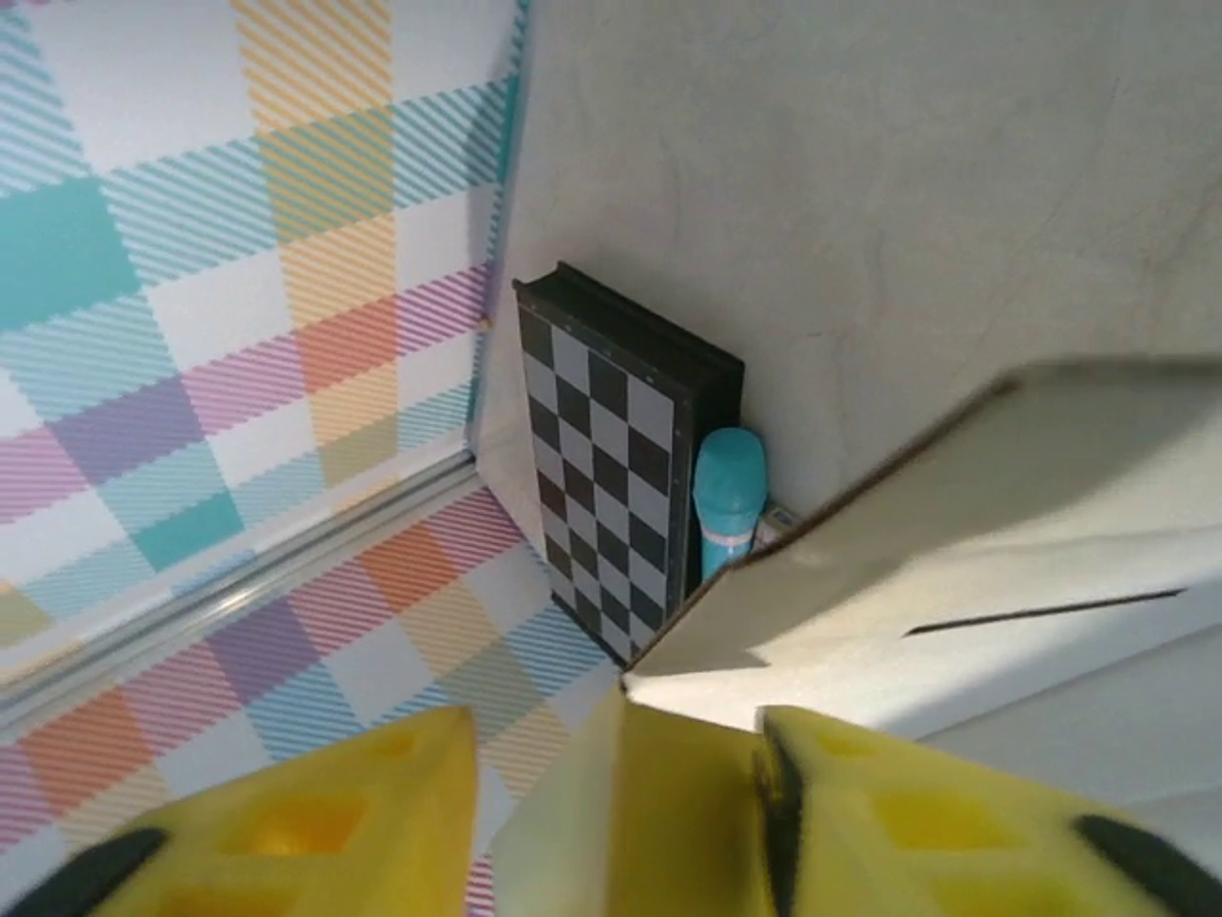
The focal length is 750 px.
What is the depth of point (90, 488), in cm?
57.5
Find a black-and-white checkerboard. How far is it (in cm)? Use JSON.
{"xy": [600, 421], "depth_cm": 52.3}
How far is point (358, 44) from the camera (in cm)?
42.9
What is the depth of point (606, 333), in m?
0.48
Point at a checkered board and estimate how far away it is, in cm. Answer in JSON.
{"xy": [625, 390], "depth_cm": 48.1}
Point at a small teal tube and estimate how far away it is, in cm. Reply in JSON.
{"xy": [732, 469], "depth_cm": 44.2}
